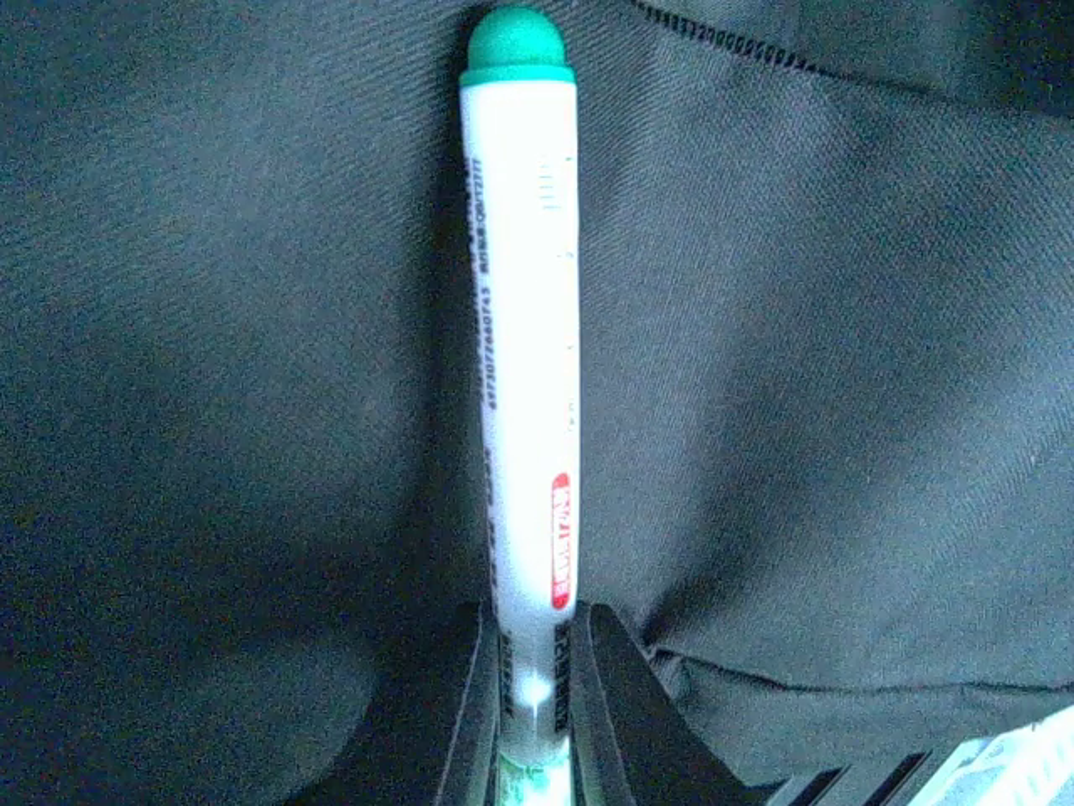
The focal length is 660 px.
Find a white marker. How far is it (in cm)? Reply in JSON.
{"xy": [521, 118], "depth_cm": 6.3}
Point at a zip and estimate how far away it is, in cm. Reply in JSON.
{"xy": [740, 46], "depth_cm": 9.5}
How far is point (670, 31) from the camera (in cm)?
9.1
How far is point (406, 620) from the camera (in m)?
0.108
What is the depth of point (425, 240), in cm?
8.8
